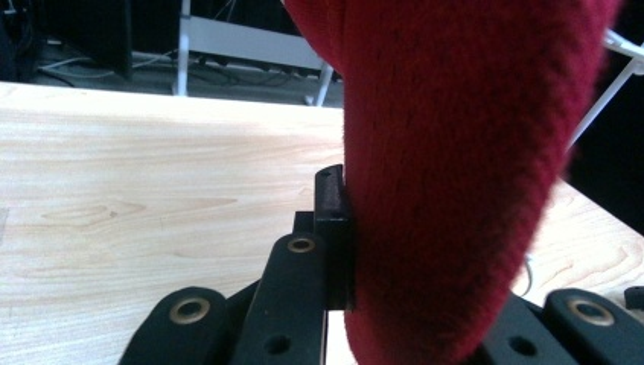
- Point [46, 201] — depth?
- 232 mm.
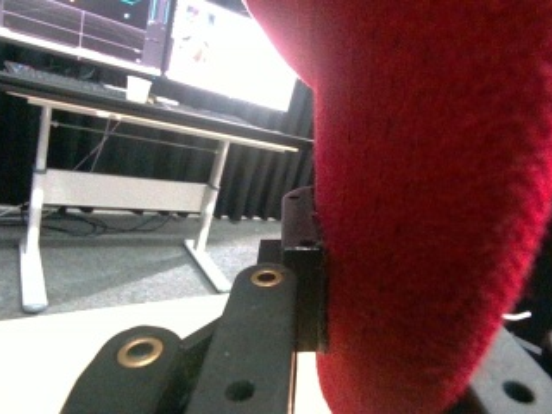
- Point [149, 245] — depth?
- 1900 mm.
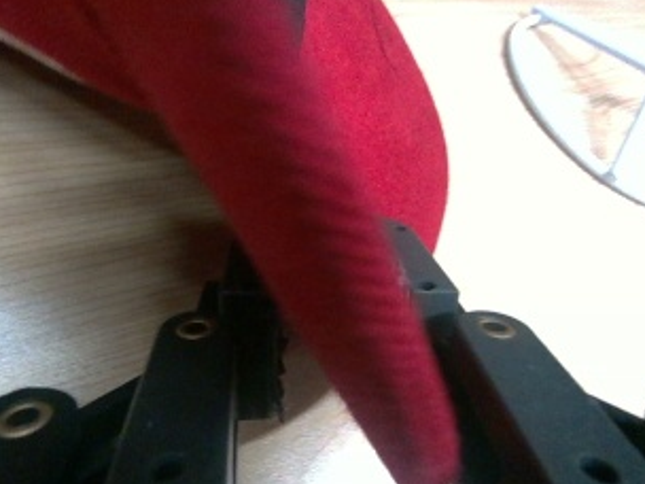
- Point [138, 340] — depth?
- 110 mm.
